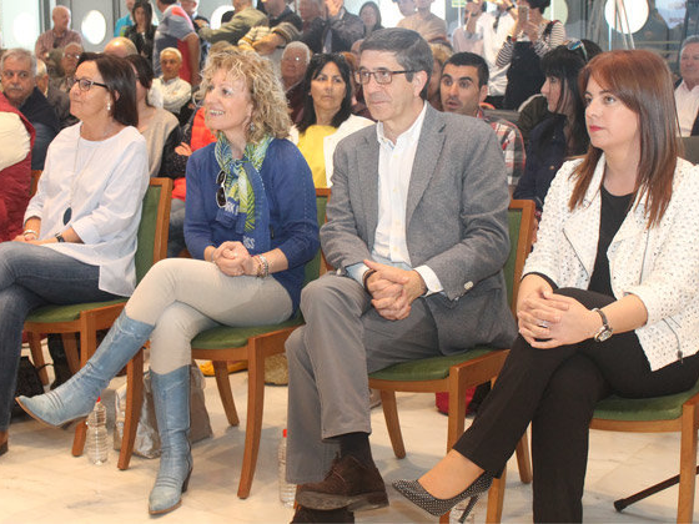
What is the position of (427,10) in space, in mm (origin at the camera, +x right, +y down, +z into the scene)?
(552, -1785, 6670)

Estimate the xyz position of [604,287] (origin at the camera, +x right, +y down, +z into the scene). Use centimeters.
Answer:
(64, 6, 237)

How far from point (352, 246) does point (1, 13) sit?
9.72 m

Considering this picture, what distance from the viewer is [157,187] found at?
3.29 meters

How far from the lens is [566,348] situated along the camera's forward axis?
213 cm

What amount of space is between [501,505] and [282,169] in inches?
49.7

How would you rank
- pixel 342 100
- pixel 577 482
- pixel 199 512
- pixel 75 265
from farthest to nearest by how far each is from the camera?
pixel 342 100 → pixel 75 265 → pixel 199 512 → pixel 577 482

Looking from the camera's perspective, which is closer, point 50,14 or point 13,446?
point 13,446

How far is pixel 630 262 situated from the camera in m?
2.31

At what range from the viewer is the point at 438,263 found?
8.23 ft

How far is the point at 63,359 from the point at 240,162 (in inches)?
48.5

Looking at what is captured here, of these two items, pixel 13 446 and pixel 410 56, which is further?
pixel 13 446

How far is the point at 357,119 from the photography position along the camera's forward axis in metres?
3.96

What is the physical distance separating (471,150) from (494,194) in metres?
0.14

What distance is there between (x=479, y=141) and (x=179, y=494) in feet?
4.36

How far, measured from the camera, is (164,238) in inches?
127

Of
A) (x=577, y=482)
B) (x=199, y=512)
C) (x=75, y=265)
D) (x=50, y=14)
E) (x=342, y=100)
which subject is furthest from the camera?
(x=50, y=14)

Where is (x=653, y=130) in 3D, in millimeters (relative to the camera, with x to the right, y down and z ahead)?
(735, -319, 2301)

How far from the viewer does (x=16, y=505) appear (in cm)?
269

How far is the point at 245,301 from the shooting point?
281 cm

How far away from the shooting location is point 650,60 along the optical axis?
2.30 m

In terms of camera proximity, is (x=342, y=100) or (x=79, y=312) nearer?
(x=79, y=312)

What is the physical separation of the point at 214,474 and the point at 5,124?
1.58 metres
